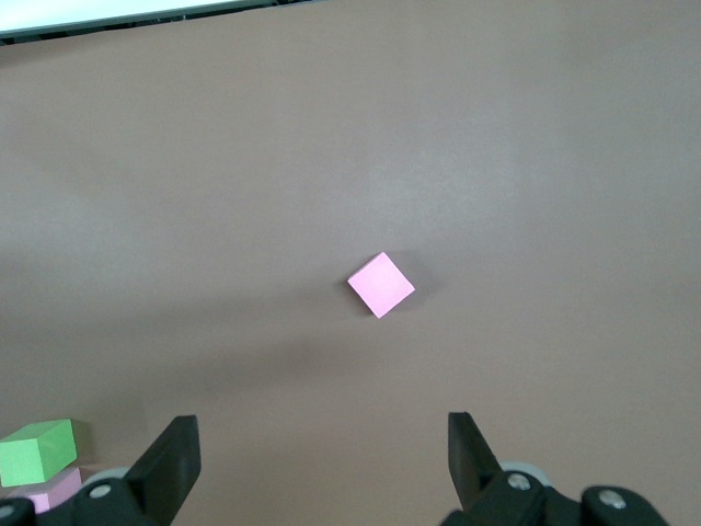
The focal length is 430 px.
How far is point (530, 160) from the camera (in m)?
0.58
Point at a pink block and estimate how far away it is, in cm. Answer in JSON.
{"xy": [49, 493], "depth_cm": 55.3}
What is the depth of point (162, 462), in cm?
11.9
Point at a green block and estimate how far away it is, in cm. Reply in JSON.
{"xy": [39, 449], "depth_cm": 54.6}
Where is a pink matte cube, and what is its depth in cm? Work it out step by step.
Location: (378, 282)
Edge pixels: (364, 265), (396, 304)
Span in pixels = √((396 − 364)² + (304 − 265)²) = 50 px
Actual span ≈ 6.4 cm
Distance = focal length × actual span / span in pixels = 430 × 6.4 / 50 = 55.0 cm
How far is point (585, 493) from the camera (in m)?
0.10
